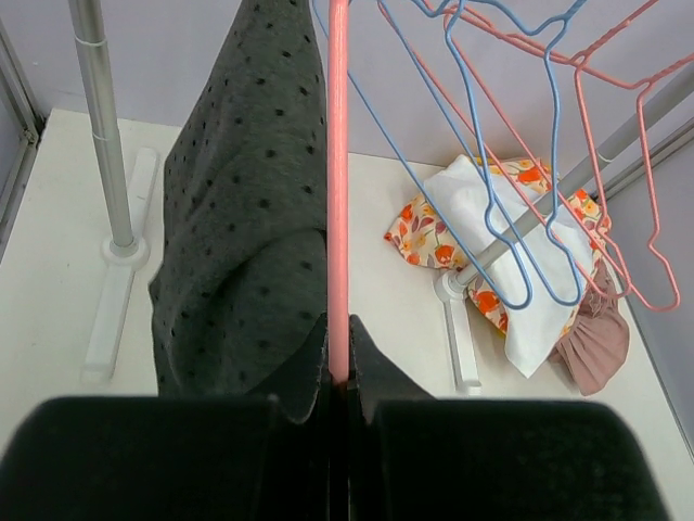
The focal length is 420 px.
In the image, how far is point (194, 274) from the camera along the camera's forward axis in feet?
0.601

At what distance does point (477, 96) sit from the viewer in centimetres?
73.5

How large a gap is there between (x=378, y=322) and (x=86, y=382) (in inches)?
16.28

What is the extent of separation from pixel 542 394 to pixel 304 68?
69.4 cm

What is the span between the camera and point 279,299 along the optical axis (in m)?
0.158

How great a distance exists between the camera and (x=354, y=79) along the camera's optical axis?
0.683m

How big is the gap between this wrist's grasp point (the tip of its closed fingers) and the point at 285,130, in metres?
0.092

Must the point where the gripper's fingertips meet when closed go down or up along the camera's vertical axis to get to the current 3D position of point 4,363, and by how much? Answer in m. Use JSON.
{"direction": "down", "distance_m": 0.100}

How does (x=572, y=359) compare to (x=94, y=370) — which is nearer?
(x=94, y=370)

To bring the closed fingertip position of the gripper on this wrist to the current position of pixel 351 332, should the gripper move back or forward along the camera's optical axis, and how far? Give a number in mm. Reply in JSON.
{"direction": "back", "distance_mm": 31}

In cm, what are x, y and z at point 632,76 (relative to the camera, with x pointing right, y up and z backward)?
(49.1, 32.5, -72.3)

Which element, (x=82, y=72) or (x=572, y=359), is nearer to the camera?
(x=82, y=72)

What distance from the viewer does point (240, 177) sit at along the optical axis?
0.181 metres

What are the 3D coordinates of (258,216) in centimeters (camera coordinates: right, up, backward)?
(-3.6, 1.9, -17.1)

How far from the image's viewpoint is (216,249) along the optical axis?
6.97 inches

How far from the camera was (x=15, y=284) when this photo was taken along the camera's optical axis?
550mm

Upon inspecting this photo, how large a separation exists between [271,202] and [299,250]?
0.078 feet

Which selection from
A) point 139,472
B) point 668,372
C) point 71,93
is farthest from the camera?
point 668,372

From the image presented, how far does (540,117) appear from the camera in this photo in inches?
31.25

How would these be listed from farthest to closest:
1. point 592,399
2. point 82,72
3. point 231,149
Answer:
point 592,399 > point 82,72 > point 231,149

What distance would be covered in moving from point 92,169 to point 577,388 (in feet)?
2.921

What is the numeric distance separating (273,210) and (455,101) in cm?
66.5

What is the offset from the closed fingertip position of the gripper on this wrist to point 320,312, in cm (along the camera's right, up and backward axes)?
(-0.9, 0.2, -0.7)

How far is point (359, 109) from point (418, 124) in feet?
0.389

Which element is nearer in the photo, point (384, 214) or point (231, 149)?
point (231, 149)

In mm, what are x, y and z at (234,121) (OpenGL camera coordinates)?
(-52, 65, -191)

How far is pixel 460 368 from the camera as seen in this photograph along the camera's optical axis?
668 mm
